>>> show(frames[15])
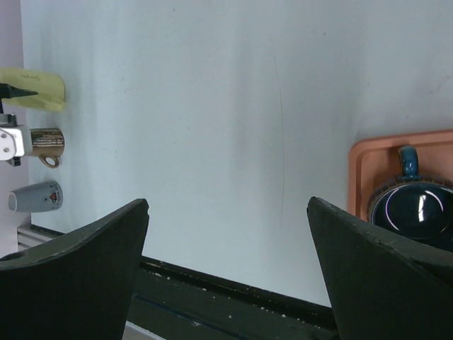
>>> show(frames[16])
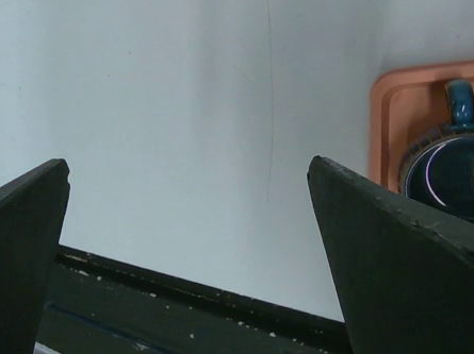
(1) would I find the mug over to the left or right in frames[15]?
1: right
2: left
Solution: 1
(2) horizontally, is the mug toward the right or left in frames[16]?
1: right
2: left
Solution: 1
